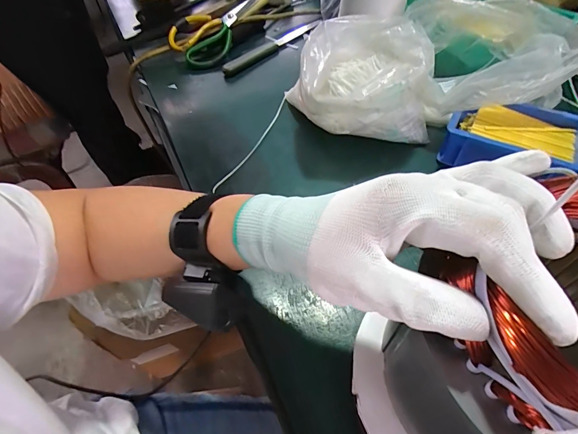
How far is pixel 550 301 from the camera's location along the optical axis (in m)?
0.125

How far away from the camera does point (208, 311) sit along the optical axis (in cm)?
23.5

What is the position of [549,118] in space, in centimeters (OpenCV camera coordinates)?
(31.4, -11.8, 40.4)

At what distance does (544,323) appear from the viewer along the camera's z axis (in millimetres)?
125

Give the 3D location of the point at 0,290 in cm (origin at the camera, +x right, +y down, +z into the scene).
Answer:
(-19.5, 5.0, 22.6)

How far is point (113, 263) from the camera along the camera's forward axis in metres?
0.293

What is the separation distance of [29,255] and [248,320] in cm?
18.0

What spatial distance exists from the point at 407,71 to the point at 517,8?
0.193 m

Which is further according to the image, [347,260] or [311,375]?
[311,375]

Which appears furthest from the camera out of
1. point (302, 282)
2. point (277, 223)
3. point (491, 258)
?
point (302, 282)

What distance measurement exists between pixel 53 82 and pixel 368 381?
1.328 metres

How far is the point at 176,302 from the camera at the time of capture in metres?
0.253

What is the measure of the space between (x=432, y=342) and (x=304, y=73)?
335 mm

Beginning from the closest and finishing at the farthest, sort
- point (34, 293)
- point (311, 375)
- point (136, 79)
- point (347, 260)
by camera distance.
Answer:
point (347, 260) → point (34, 293) → point (311, 375) → point (136, 79)

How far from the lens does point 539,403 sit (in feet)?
0.411

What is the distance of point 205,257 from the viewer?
0.814ft

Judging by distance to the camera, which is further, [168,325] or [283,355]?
[168,325]

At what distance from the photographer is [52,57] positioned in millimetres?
1016

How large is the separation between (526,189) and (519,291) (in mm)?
54

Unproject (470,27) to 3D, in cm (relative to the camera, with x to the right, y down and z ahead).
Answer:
(25.2, -26.3, 46.5)

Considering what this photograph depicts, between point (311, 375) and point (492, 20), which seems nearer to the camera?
point (311, 375)

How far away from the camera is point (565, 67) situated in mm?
375

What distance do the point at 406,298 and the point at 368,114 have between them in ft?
0.981
